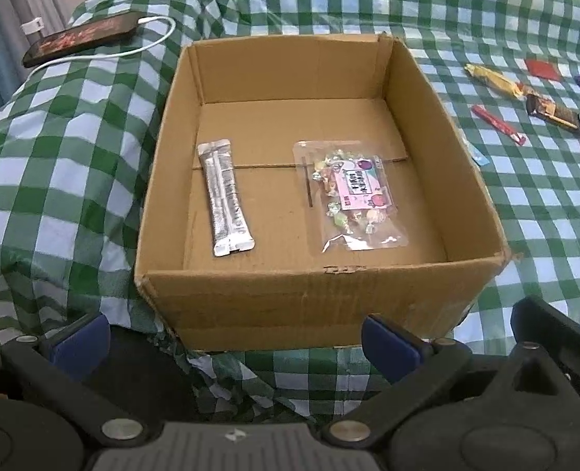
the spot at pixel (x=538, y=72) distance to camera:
617 millimetres
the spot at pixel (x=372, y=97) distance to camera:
520 millimetres
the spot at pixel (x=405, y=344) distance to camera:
110 millimetres
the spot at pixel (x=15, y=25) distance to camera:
593 millimetres
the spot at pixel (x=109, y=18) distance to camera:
421 millimetres
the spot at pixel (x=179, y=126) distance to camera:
396 millimetres
